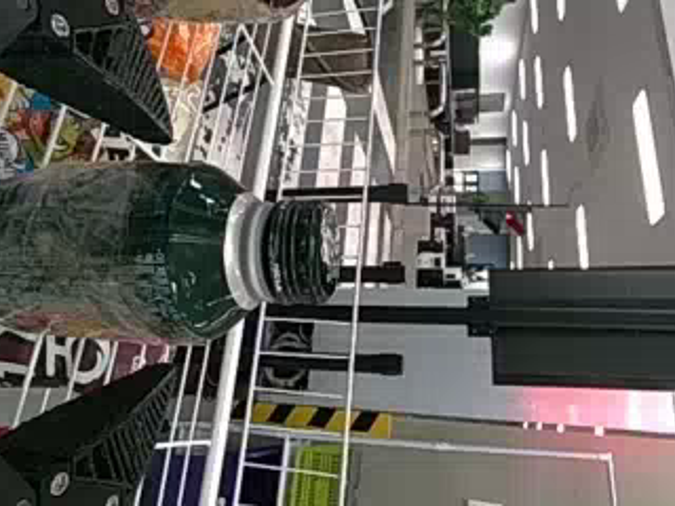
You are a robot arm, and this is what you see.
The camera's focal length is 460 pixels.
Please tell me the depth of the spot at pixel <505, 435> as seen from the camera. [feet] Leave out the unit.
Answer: 6
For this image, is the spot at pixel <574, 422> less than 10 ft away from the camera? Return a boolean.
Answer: True
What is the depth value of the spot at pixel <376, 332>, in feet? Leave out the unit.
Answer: 7
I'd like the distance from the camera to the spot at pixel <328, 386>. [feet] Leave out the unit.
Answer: 7
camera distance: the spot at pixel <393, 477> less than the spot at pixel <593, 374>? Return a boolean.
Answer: False
